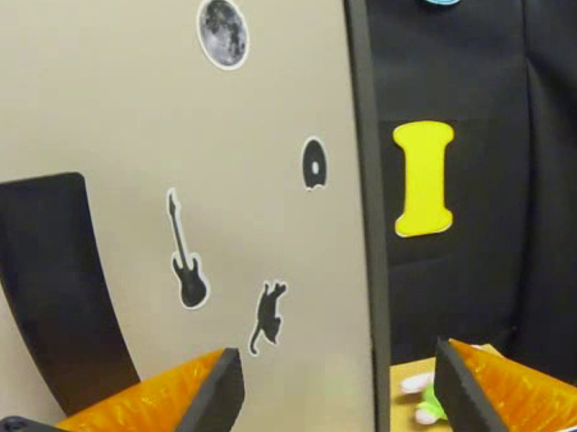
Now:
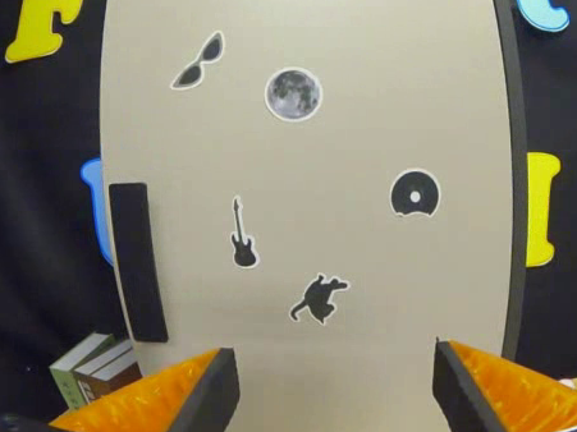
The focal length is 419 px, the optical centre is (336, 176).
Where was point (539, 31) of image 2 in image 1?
[429, 3]
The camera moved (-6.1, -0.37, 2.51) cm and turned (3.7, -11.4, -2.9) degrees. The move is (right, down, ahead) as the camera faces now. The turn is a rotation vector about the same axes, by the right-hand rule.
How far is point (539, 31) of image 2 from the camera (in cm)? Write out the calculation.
Same point in image 1: (429, 3)
Lens distortion: too large to triangulate
Estimated depth ≈ 101.2 cm
